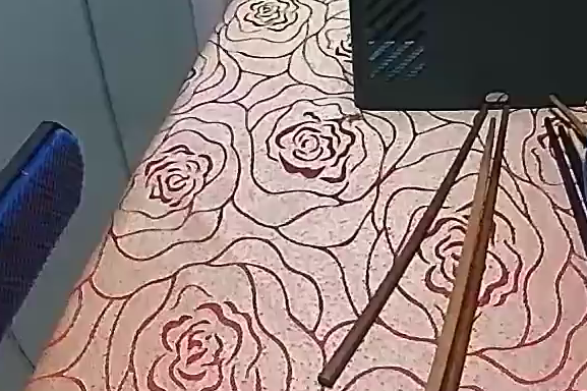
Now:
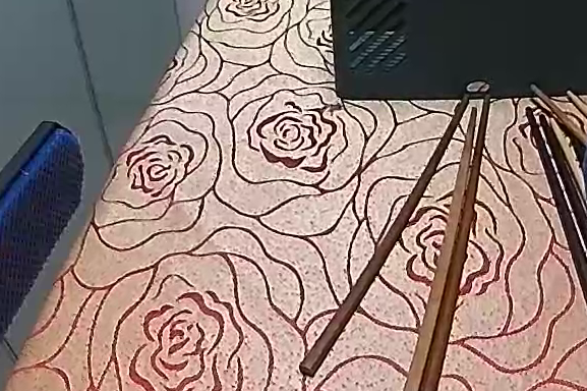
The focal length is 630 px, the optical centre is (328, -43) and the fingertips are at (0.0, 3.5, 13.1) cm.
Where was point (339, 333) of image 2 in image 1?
[358, 344]
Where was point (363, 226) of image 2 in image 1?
[382, 237]
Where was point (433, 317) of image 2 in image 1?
[452, 328]
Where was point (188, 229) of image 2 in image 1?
[207, 239]
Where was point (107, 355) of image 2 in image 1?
[125, 365]
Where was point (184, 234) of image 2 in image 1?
[203, 244]
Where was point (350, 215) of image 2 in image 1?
[369, 226]
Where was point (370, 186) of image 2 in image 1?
[389, 197]
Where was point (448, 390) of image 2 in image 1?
out of view
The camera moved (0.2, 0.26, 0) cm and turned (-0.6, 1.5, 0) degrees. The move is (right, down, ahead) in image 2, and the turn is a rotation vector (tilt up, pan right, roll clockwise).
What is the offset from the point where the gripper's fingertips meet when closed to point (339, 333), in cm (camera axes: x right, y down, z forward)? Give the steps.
Match in image 1: (358, 344)
Lens distortion: too large to triangulate
Depth by eye ≈ 26.1 cm
Right of the camera ≈ 0.5 cm
Down from the camera ≈ 17.8 cm
Offset = (right, down, depth) − fingertips = (0.5, 17.8, 26.1) − (0.0, 3.5, 13.1) = (0.5, 14.3, 13.0) cm
Would closing now pinch that exact spot? no
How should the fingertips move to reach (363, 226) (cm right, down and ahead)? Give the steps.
Match in image 1: (382, 237)
Lens distortion: too large to triangulate
Depth by eye ≈ 33.2 cm
Right of the camera ≈ 2.0 cm
Down from the camera ≈ 15.2 cm
Offset = (right, down, depth) − fingertips = (2.0, 15.2, 33.2) − (0.0, 3.5, 13.1) = (2.0, 11.7, 20.1) cm
Would closing now pinch that exact spot? no
